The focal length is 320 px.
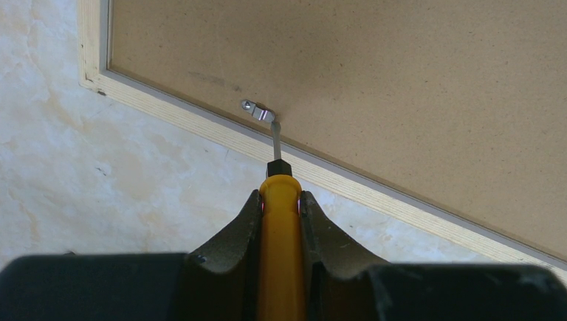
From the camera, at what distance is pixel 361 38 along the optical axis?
0.164 meters

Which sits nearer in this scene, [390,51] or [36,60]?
[390,51]

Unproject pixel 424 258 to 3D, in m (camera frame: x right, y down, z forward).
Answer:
(0.111, 0.077, 0.249)

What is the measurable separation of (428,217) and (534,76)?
0.339 ft

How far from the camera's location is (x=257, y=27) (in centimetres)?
17.3

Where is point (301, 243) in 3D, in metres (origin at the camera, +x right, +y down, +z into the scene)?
(0.006, 0.027, 0.106)

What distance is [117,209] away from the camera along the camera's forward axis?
295mm

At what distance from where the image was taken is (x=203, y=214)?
274mm

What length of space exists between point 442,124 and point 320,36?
0.084 meters

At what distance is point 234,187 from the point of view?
0.251 metres

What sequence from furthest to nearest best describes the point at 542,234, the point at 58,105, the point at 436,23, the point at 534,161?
the point at 58,105 > the point at 542,234 > the point at 534,161 > the point at 436,23

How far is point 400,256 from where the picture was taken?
0.253 metres

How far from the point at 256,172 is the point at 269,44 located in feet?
0.315

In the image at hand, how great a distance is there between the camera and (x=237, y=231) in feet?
0.316

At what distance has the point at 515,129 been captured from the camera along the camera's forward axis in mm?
173

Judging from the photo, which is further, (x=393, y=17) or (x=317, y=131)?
(x=317, y=131)

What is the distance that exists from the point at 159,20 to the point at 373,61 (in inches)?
4.91
